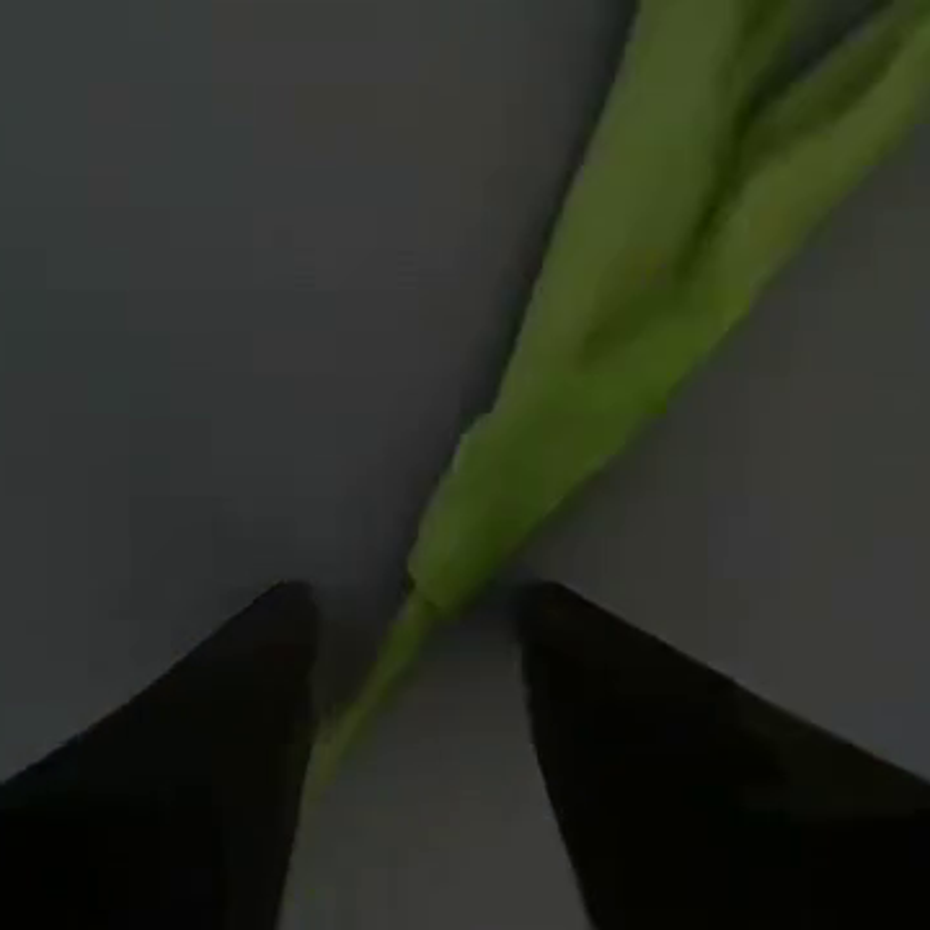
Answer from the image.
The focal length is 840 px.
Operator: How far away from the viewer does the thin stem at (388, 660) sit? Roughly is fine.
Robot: about 11 cm
